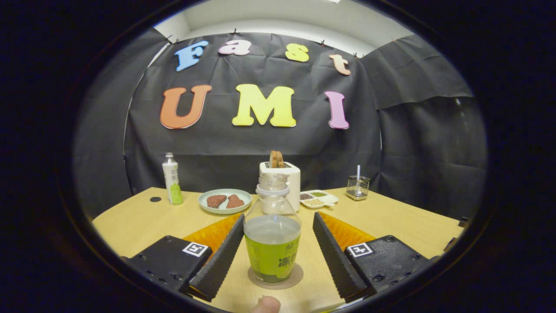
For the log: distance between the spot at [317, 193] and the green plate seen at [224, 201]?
around 15.6 inches
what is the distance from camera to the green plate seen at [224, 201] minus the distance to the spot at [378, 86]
around -14.5 inches
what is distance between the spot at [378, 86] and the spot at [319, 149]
around 36.9 inches
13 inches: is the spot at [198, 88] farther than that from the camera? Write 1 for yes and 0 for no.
1
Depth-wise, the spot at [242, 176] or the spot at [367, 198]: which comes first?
the spot at [367, 198]
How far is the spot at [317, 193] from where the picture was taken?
around 23.6 inches
